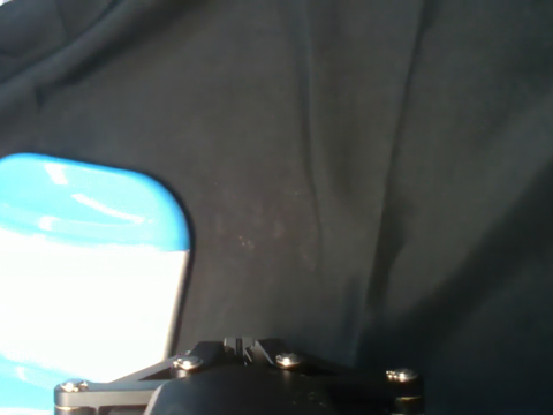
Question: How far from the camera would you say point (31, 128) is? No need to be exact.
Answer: Approximately 34 cm.

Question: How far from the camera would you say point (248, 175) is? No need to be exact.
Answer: Approximately 32 cm.

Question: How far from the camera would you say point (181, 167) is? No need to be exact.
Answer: Approximately 33 cm.

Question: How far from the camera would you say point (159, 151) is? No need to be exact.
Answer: Approximately 33 cm.

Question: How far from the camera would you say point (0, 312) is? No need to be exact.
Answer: Approximately 31 cm.

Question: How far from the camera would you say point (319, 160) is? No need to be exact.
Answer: Approximately 32 cm.

